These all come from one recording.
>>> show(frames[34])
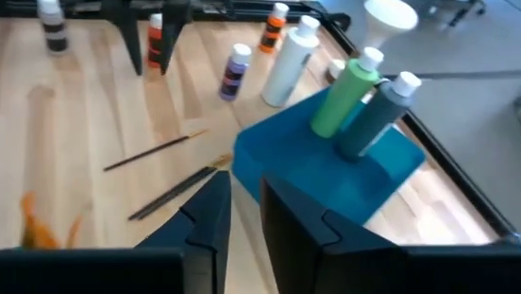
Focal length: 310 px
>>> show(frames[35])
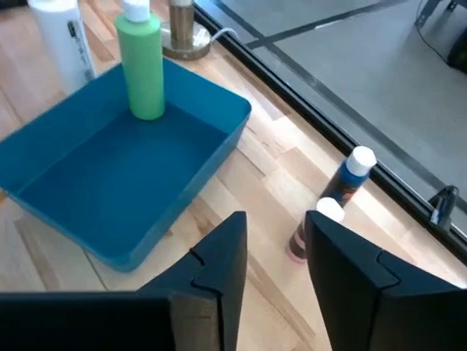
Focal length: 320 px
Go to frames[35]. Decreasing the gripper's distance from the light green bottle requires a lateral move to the left.
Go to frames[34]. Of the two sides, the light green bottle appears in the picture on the right.
